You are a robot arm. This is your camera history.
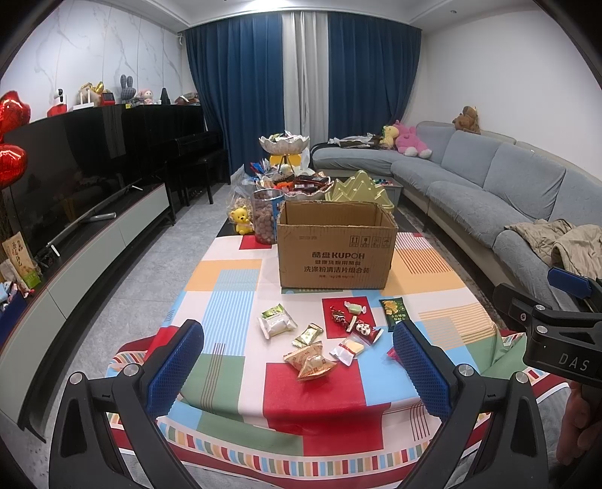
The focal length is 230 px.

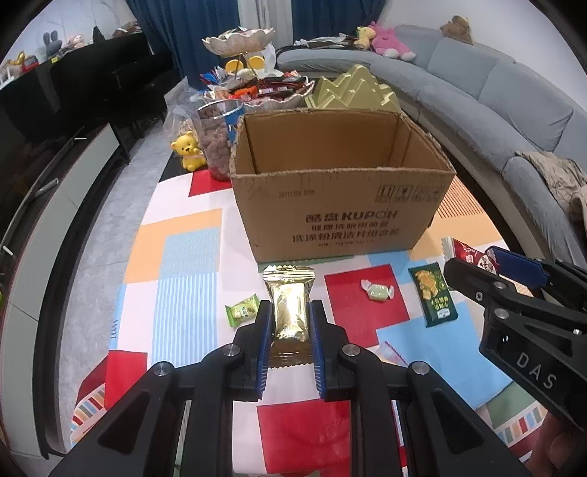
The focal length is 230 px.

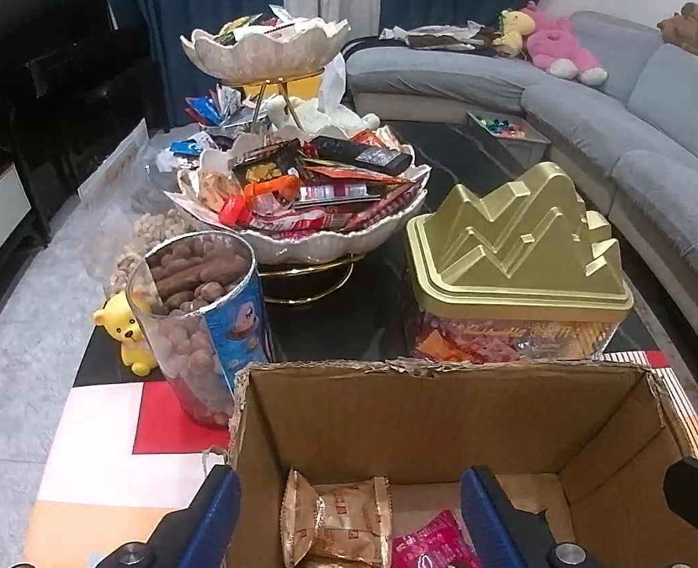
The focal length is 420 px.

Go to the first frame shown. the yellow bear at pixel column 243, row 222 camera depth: 72 cm.
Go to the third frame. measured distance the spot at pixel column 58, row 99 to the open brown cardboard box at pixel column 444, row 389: 176 cm.
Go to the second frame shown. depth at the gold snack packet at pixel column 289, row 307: 12 cm.
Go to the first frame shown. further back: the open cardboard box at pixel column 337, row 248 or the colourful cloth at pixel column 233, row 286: The colourful cloth.
